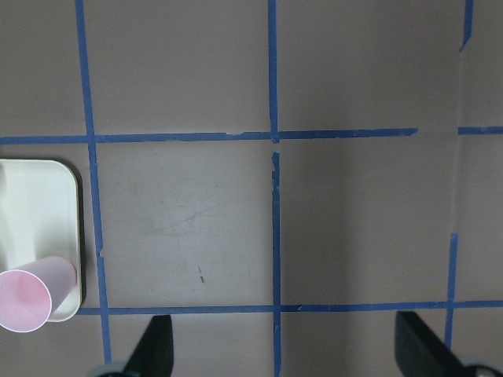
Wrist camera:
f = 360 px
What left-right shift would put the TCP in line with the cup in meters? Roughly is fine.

left by 0.30

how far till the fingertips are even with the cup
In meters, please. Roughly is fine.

0.31

